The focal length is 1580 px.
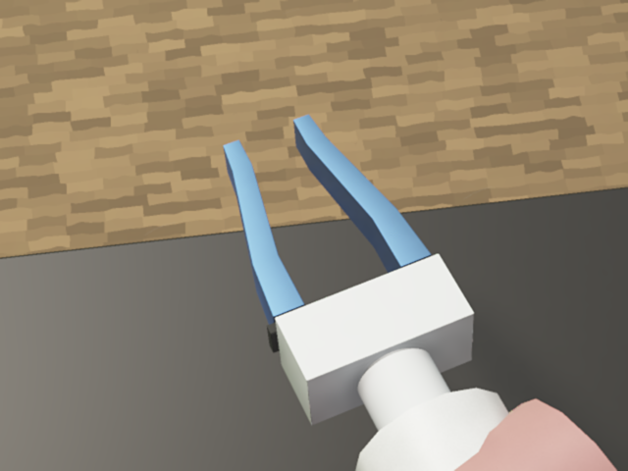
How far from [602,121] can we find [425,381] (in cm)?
124.9

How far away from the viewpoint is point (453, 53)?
6.548 ft

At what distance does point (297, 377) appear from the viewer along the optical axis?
0.793 meters

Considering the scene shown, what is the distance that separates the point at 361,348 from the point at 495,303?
0.303m

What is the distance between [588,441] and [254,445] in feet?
1.175

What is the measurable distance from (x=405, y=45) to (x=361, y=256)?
37.79 inches

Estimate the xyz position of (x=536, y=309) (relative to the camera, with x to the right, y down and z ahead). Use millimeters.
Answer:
(150, 50, 1065)

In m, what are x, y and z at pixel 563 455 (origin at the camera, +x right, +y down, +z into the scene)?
(0.111, 0.098, 0.704)

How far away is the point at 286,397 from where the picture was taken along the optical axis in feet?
3.401

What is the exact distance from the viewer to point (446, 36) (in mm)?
2005

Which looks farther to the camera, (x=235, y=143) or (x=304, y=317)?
(x=235, y=143)

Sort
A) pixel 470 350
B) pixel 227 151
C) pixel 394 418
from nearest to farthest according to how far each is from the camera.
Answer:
pixel 394 418
pixel 470 350
pixel 227 151

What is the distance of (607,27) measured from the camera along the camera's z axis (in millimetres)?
2016

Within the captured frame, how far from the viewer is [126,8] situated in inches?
79.15

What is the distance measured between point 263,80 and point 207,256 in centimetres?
92.4

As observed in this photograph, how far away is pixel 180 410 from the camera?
1032 millimetres

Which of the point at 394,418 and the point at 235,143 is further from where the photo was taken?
the point at 235,143

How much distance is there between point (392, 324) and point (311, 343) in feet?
0.136

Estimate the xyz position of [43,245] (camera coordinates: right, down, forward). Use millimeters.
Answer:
(-322, 12, 1881)

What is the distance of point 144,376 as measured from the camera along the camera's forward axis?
1.040 metres

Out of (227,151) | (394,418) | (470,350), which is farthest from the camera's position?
(227,151)

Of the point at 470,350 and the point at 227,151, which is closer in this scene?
the point at 470,350

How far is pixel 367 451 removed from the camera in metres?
0.749
